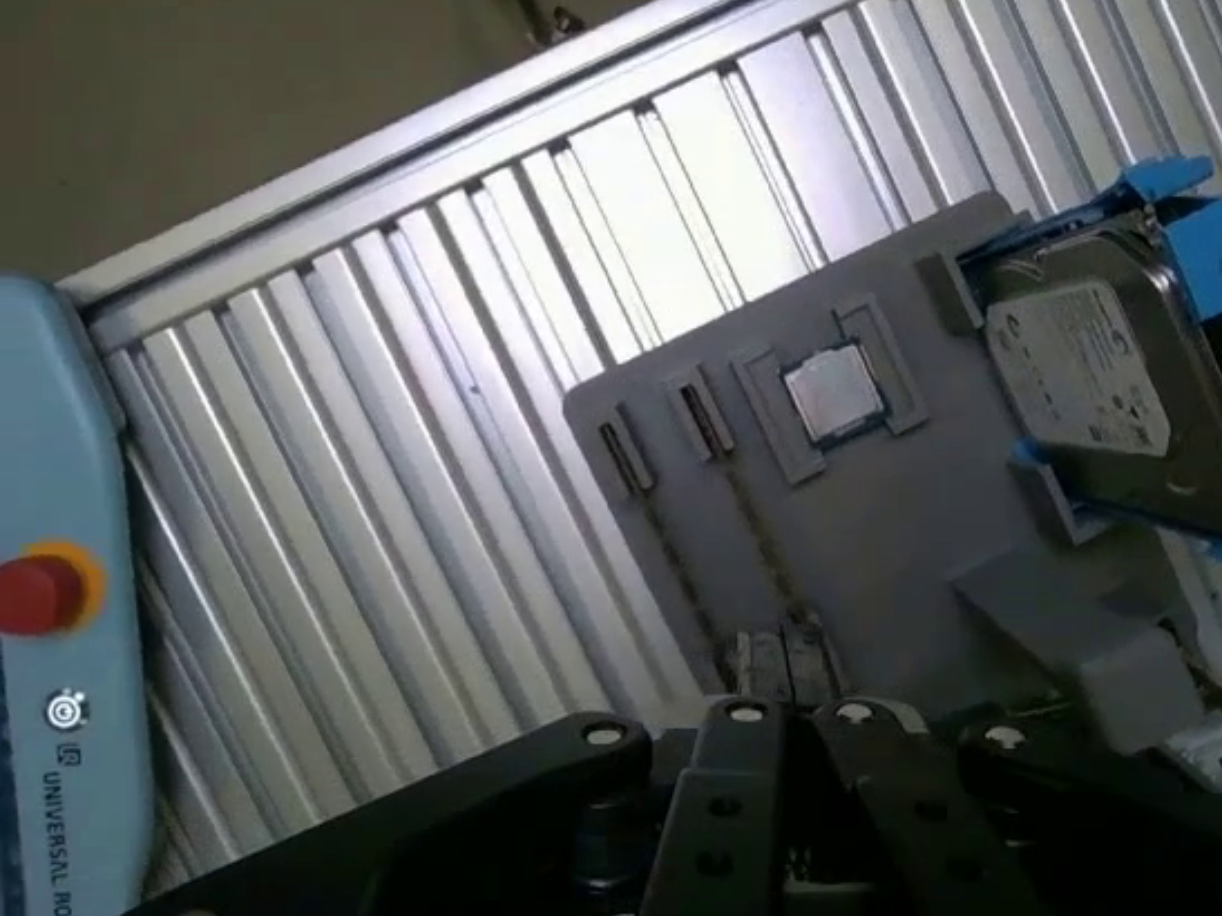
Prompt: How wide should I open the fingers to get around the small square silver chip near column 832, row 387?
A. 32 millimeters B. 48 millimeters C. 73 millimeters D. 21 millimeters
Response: A

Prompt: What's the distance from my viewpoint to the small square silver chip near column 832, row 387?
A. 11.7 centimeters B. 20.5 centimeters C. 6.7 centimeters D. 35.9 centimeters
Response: D

